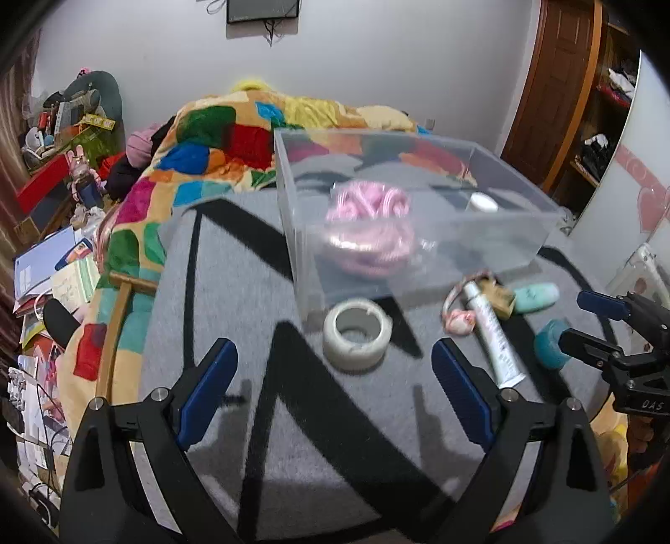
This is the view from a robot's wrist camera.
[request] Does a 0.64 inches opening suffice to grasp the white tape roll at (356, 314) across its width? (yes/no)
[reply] no
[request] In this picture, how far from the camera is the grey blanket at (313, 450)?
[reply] about 4.3 inches
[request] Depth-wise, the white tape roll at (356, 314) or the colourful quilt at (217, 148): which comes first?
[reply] the white tape roll
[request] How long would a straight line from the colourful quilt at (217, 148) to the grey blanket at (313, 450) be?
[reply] about 25.1 inches
